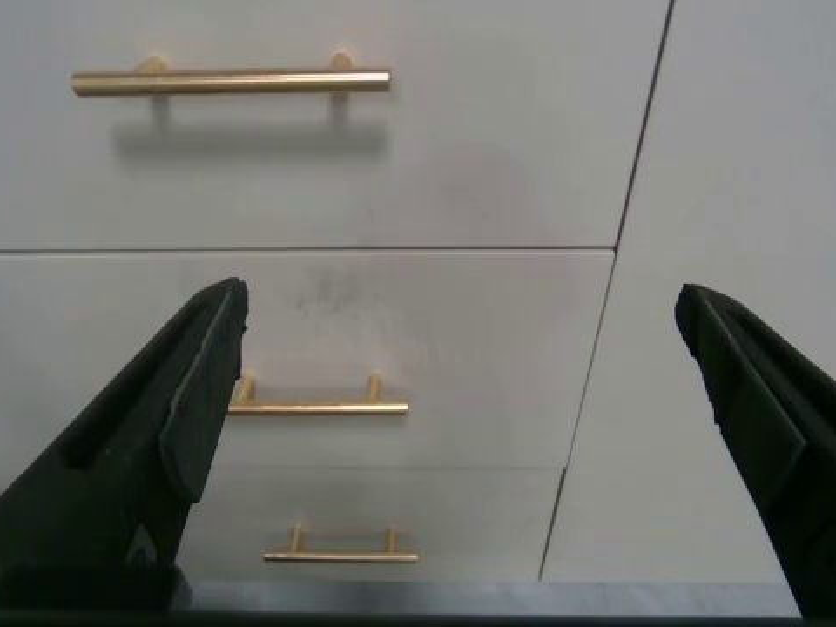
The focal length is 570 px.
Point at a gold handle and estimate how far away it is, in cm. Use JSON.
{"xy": [340, 79], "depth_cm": 27.4}
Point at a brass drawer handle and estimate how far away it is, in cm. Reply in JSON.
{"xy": [246, 406], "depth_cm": 44.4}
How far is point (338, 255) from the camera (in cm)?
36.5
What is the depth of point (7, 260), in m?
0.363
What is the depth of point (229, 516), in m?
0.613
